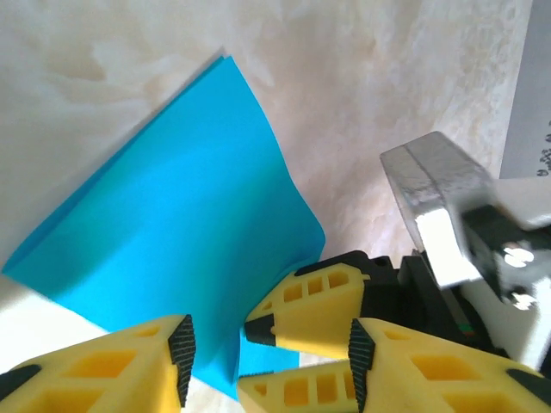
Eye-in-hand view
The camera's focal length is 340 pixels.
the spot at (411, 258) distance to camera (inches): 6.4
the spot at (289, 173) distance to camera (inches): 6.6
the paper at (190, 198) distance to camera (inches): 5.1
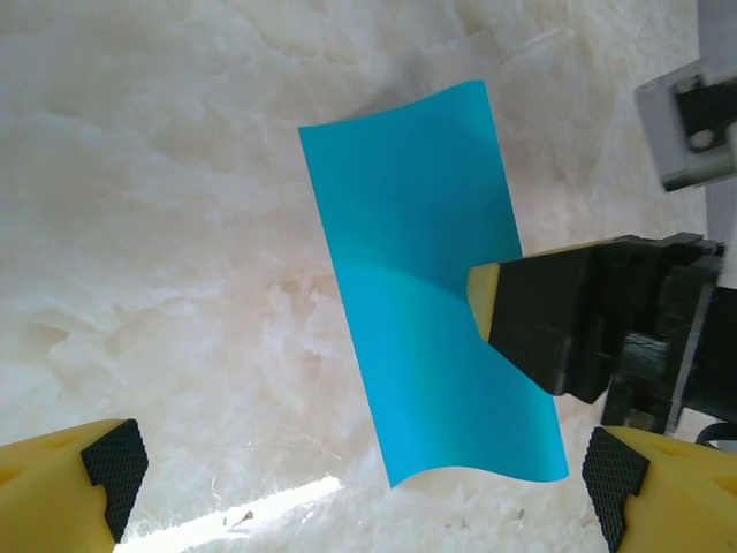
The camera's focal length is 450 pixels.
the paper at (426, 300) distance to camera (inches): 9.6
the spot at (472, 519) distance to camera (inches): 11.3
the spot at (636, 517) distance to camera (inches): 3.1
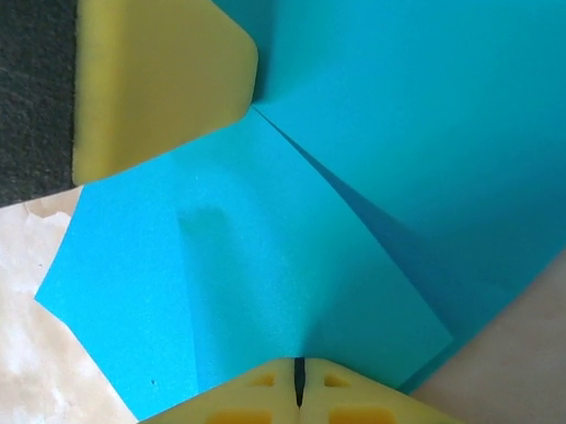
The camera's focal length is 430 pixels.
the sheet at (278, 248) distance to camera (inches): 3.7
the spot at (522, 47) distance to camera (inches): 2.5
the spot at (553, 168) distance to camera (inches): 2.6
